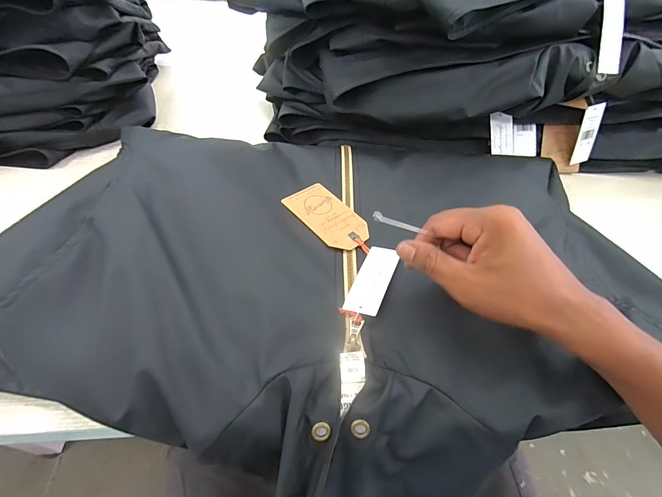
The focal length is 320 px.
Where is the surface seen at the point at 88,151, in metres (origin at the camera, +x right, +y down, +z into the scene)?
(-0.338, -0.136, 0.452)

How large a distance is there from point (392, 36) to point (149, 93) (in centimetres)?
40.5

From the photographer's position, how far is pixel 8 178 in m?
0.399

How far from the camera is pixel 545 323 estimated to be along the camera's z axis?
0.674ft

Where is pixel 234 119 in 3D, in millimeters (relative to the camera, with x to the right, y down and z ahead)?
(-172, -229, 574)

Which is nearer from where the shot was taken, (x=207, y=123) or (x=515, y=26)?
(x=515, y=26)

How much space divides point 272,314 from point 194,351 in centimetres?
6.4

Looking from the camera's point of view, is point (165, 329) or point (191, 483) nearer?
point (165, 329)

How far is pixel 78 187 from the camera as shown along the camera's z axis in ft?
0.996

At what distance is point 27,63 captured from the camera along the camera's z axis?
39.8 cm

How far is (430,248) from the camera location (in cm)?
24.5

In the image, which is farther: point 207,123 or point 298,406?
point 207,123

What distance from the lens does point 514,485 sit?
418mm

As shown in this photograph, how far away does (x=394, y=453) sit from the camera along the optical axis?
0.254 meters

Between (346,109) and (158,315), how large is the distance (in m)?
0.336

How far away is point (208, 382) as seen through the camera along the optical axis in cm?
23.3

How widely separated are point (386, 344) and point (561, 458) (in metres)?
1.023

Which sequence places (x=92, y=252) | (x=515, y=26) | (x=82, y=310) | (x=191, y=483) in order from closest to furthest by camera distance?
(x=82, y=310) < (x=92, y=252) < (x=515, y=26) < (x=191, y=483)

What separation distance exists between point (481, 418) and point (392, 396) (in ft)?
0.211

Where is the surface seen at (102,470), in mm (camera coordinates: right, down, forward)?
(-612, 595, 866)

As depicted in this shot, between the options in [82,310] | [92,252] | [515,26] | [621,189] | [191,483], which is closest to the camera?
[82,310]

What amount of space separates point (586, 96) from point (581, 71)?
82 mm

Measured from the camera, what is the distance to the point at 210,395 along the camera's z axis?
230mm
